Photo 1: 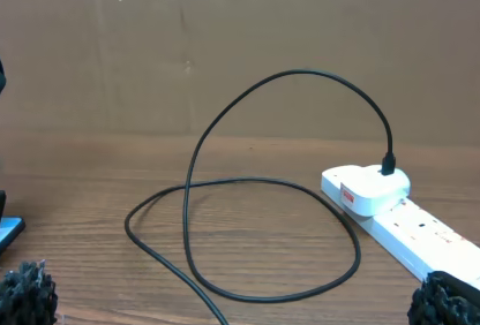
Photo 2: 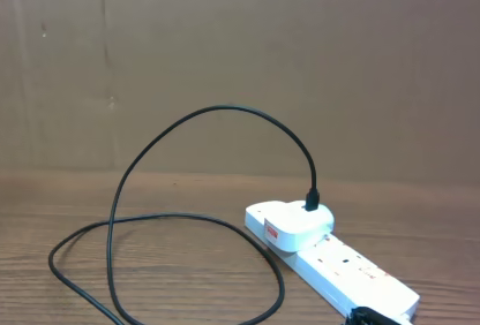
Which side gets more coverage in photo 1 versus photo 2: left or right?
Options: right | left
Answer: left
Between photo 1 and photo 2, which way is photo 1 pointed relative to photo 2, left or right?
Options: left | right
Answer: left
